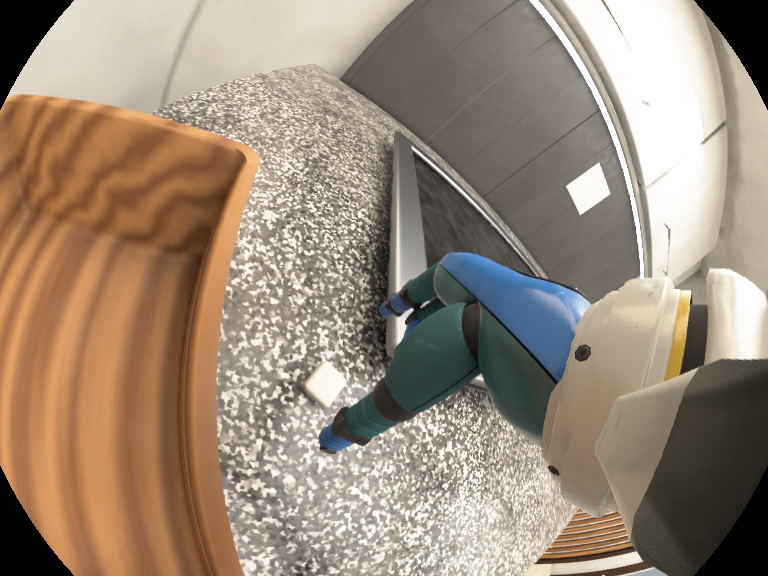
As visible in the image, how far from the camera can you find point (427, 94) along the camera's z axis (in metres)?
0.850

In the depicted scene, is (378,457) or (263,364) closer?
(263,364)

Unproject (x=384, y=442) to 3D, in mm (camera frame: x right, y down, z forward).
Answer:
(1, 157, 226)

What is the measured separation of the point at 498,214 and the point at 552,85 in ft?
2.581

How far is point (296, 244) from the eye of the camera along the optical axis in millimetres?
279

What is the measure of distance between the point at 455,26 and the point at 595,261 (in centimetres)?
184.3

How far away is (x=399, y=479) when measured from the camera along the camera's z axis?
21.1cm

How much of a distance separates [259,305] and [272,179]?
18.7 cm

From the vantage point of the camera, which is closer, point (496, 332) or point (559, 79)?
point (496, 332)

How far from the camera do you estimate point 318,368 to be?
0.703 ft

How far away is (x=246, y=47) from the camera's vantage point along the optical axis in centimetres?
68.7

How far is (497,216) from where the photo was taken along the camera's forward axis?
1284mm

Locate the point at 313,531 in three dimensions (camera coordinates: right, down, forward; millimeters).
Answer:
(-58, 199, 135)

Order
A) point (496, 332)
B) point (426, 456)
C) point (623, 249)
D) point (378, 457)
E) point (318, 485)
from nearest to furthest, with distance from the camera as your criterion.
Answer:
point (496, 332) < point (318, 485) < point (378, 457) < point (426, 456) < point (623, 249)

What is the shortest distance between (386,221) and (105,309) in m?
0.413

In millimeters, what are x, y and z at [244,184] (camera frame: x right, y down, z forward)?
(-75, -56, 116)

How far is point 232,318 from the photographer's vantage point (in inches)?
7.54

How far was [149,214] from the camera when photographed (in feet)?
0.425

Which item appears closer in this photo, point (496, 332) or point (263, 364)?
point (496, 332)

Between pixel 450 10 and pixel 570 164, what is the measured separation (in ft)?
3.154

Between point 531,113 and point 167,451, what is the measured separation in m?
1.430

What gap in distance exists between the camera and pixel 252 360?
187 millimetres

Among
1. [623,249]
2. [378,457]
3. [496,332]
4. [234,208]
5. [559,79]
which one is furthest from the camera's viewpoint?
[623,249]
